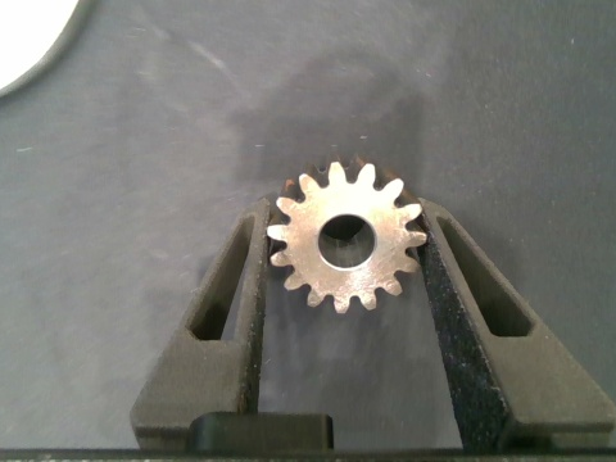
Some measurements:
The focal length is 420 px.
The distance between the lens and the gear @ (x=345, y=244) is 0.125 m.
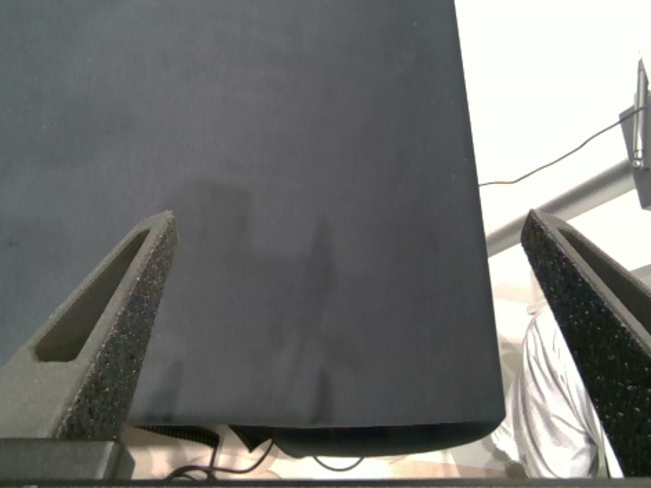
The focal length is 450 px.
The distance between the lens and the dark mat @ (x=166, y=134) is 0.343 m.
